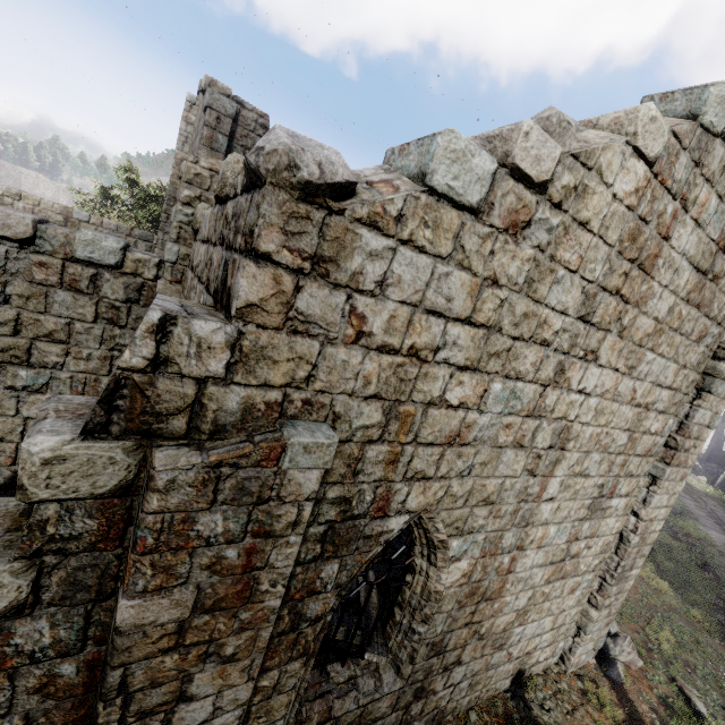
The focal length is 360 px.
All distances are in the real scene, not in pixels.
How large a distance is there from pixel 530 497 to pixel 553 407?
1.58m

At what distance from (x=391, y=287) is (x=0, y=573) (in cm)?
341

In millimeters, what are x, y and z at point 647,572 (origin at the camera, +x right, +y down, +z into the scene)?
(10696, 7889, 13609)

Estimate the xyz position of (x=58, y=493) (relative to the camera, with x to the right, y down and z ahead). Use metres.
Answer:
(-2.01, 0.86, 2.39)

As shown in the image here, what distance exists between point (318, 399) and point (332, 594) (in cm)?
254

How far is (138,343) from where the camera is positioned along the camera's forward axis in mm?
2350

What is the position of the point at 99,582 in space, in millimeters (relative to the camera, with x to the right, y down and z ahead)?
(-1992, 1667, 2742)

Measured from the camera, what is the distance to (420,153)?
3094 mm

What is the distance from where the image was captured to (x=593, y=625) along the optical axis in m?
8.24

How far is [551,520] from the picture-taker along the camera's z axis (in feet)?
20.7

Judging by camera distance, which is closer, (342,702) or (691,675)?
(342,702)

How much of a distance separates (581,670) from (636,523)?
400cm

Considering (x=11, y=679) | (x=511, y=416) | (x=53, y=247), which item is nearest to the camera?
(x=11, y=679)

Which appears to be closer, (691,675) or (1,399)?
(1,399)

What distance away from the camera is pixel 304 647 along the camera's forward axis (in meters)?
4.23

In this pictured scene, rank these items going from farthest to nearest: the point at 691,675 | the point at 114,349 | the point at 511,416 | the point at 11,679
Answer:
the point at 691,675, the point at 114,349, the point at 511,416, the point at 11,679

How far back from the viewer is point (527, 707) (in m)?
7.42

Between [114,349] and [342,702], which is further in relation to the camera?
[114,349]

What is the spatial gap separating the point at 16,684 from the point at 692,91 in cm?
907

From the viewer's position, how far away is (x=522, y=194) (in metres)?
3.52

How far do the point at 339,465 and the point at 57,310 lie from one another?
5.78 metres

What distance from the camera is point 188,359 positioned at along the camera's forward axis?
8.31ft

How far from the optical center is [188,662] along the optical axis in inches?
118
